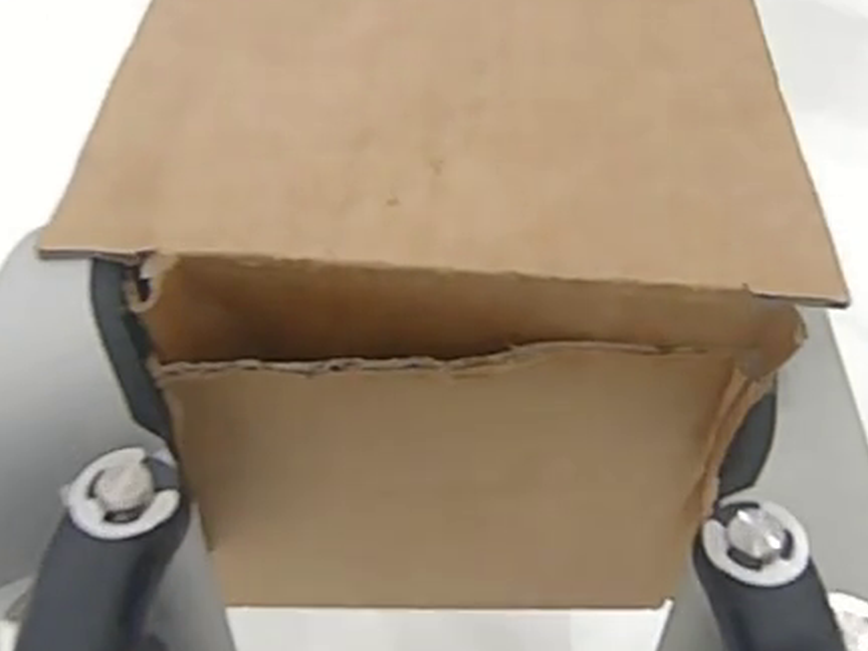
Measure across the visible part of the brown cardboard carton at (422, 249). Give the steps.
Physical span ~ 8.5 cm
Endpoints: (43, 240), (836, 259)
Span in the image = sqrt((836 - 43)**2 + (259 - 240)**2) = 793 px
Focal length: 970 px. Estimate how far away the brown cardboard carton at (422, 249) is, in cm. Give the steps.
Distance from the camera = focal length * physical span / span in the image = 970 * 8.5 / 793 = 10.4 cm
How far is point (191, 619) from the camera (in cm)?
8.8
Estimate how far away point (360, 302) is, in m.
0.103
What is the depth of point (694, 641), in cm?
8.9
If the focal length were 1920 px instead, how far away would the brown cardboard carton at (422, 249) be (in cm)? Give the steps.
Distance from the camera = focal length * physical span / span in the image = 1920 * 8.5 / 793 = 20.6 cm
